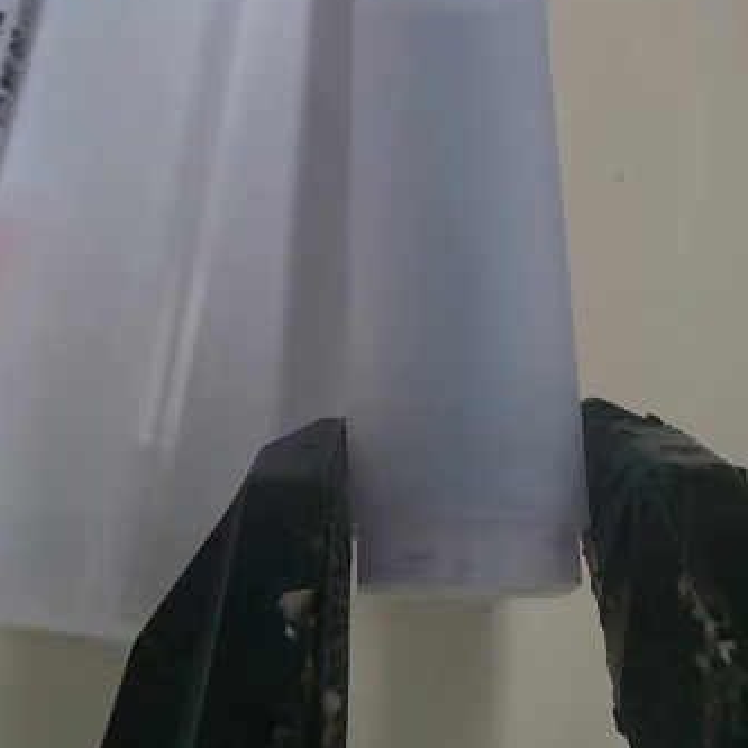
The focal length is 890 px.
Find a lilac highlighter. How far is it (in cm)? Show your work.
Location: (454, 270)
Opposite edges: (352, 214), (563, 203)
Size in the image = √((563 - 352)² + (214 - 203)²) = 211 px
Physical size ≈ 2.6 cm
Distance from the camera = focal length · physical size / size in the image = 890 · 2.6 / 211 = 11.0 cm
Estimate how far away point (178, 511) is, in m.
0.139
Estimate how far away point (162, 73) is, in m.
0.150
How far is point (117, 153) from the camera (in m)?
0.147
